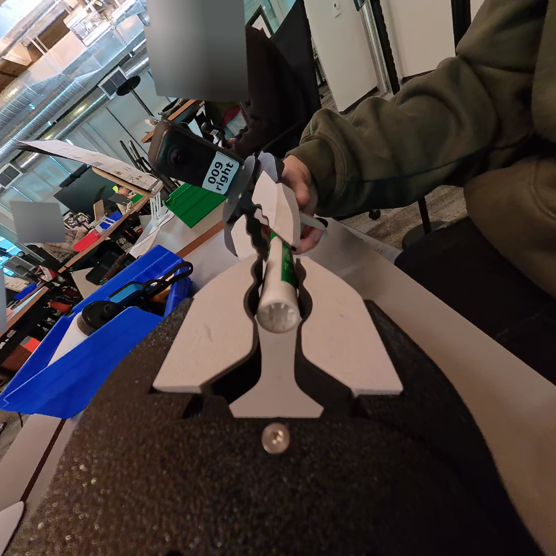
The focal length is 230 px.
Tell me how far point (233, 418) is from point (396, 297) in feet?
0.70

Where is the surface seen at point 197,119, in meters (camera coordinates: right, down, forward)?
(-0.918, -1.808, 2.655)

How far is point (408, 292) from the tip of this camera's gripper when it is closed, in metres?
0.15

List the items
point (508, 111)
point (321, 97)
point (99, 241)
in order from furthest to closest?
point (321, 97)
point (99, 241)
point (508, 111)

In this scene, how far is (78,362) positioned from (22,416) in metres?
3.31

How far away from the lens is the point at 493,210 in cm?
21.4

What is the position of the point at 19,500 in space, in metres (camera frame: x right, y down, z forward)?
(-0.369, 0.317, 0.333)

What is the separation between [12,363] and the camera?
3.44 m

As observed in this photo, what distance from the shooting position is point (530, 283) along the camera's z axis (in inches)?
7.92

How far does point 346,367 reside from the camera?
0.07 meters

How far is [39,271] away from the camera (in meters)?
4.09

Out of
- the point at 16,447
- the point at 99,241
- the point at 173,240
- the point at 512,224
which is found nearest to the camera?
the point at 512,224

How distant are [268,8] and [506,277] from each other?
5684 mm

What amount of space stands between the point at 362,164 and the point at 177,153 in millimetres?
188

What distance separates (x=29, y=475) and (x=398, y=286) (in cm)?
59.8

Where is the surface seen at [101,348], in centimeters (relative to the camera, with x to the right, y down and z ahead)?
(-25.5, 10.2, 33.7)

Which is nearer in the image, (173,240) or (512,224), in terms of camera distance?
(512,224)

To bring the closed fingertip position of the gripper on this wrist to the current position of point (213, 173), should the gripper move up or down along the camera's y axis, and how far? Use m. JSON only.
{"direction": "up", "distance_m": 0.099}

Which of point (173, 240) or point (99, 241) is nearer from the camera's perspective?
point (173, 240)

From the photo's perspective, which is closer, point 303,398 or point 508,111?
point 303,398

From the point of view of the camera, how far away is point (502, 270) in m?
0.22

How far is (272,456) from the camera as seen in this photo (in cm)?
4.7

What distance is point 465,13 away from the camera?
0.40 metres

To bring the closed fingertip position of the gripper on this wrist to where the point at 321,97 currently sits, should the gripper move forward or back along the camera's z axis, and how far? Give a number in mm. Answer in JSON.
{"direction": "forward", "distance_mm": 4197}

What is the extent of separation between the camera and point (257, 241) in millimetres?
193

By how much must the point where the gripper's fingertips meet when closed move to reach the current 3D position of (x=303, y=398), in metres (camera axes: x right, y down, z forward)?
(0.023, 0.119, 0.067)

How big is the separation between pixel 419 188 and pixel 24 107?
662.6 centimetres
